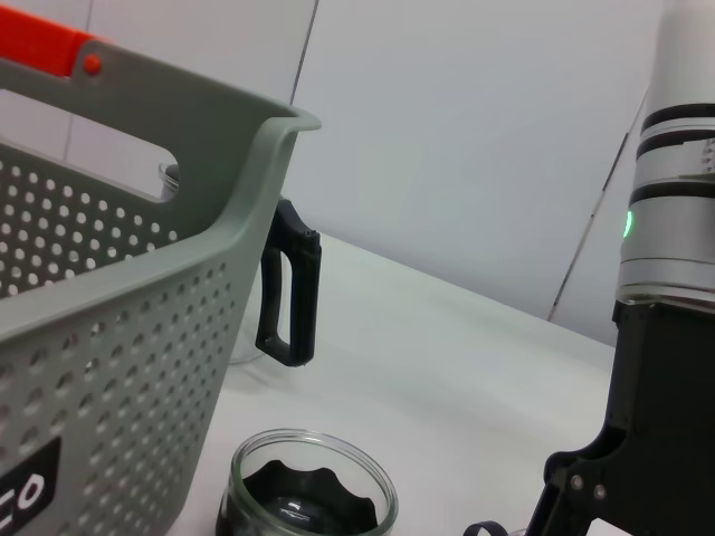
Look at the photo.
Tell me the distance from the viewpoint to the black handle at (292, 239). The camera is 435 millimetres from the black handle at (292, 239).
Tell me the actual length of the black handle at (292, 239). 104 millimetres or so.
